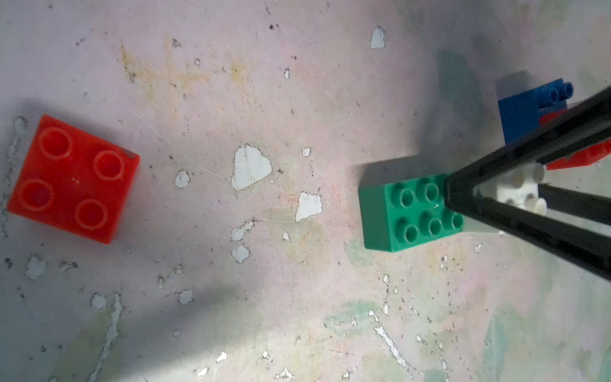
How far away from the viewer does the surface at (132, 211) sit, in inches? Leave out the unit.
4.3
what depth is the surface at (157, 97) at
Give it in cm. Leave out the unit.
11.7
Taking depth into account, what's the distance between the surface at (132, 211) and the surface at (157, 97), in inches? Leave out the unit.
1.8
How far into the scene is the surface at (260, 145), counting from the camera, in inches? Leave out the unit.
5.5
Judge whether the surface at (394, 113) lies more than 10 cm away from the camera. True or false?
true
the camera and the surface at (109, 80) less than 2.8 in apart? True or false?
false
